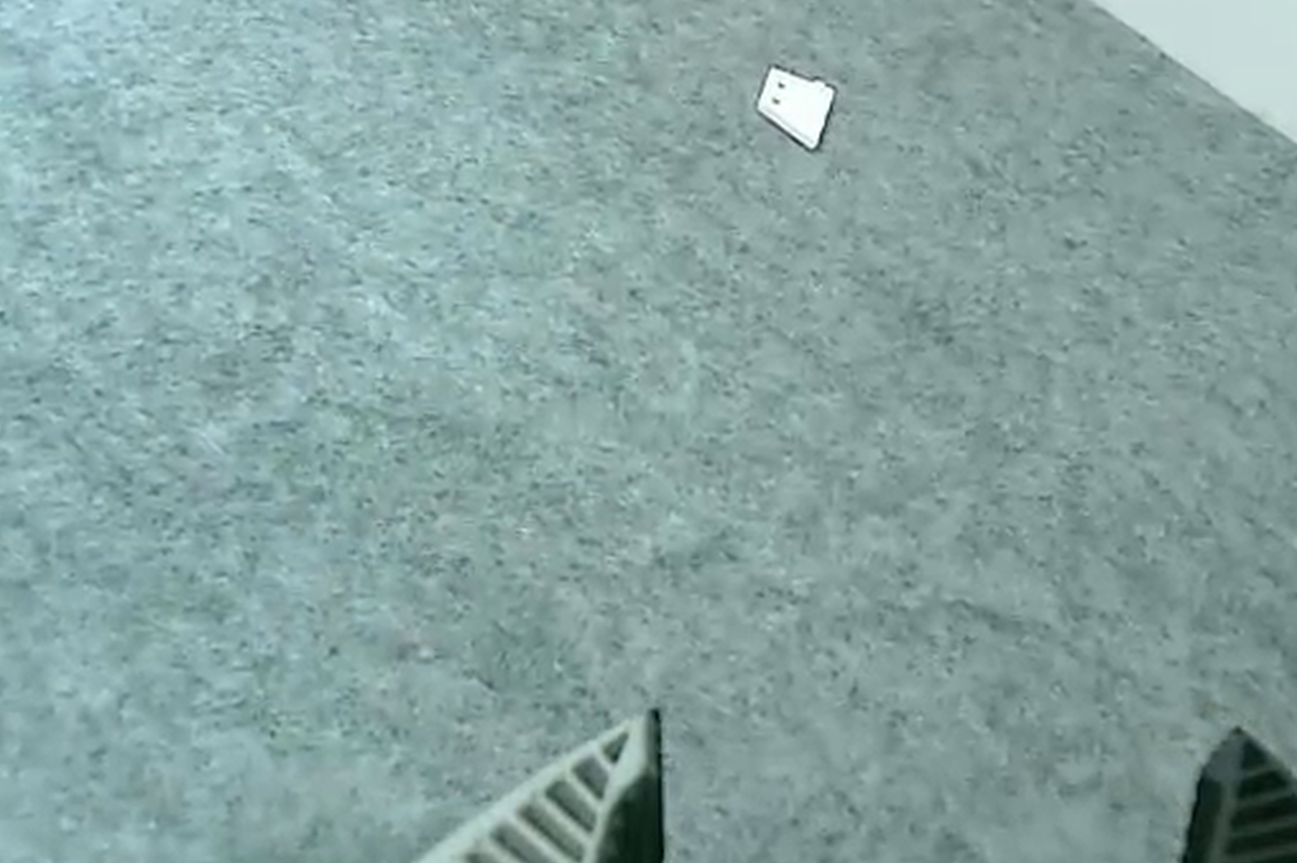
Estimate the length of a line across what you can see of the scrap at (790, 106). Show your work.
True size ≈ 1.7 cm
Endpoints: (758, 94), (827, 120)
Size in pixels = √((827 - 758)² + (120 - 94)²) = 74 px
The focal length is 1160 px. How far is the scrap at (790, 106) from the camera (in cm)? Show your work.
Distance = focal length · true size / size in pixels = 1160 · 1.7 / 74 = 26.6 cm
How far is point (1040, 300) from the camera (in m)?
0.27
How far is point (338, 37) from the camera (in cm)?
24.4
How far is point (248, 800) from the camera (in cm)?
16.6
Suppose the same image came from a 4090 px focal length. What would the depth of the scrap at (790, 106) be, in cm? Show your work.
Distance = focal length · true size / size in pixels = 4090 · 1.7 / 74 = 94.0 cm
